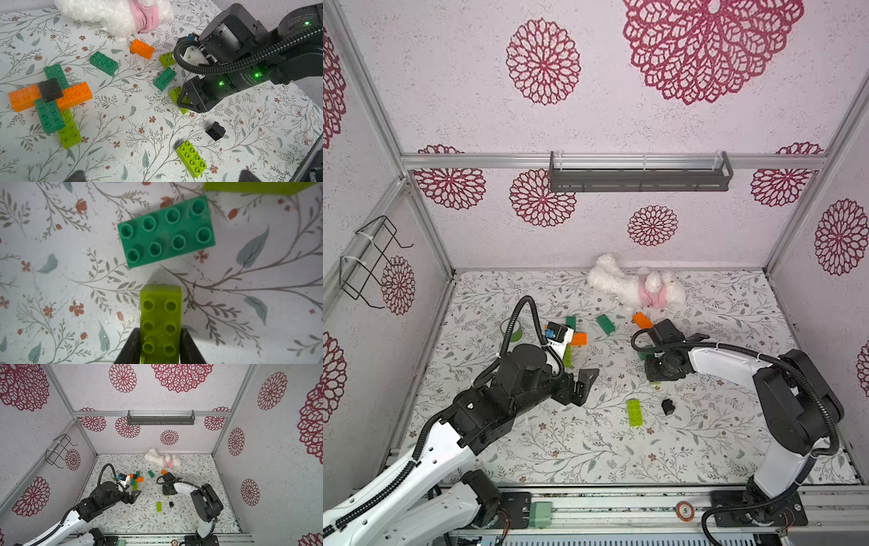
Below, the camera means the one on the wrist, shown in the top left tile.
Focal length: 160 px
Question: For alignment with the plush toy located at (110, 10), what lateral step should the arm take in centimetres? Reply in plain English.
Answer: 13 centimetres to the left, roughly.

Question: How far apart are the jaw tips and the half-built pinwheel located at (50, 99) in centimetres? Reply in plain English.
Answer: 30 centimetres in a straight line.

Question: Does the black square located at (215, 131) lie closer than 60 centimetres to the tips of the claw? Yes or no?
Answer: yes

Question: Please report the left/right offset of the loose lime brick located at (190, 159) from the gripper. Measure in centimetres. Reply in plain English.
Answer: Close to 5 centimetres to the right.

Question: Looking at this photo, what's the depth of the plush toy located at (110, 10) in centimetres? Reply in plain English.
Answer: That's 39 centimetres.

Question: how much up/down does the arm need to go, in the gripper frame, to face the plush toy located at (110, 10) straight on
Measure in centimetres. Reply in plain English.
Answer: Jog 7 centimetres up.

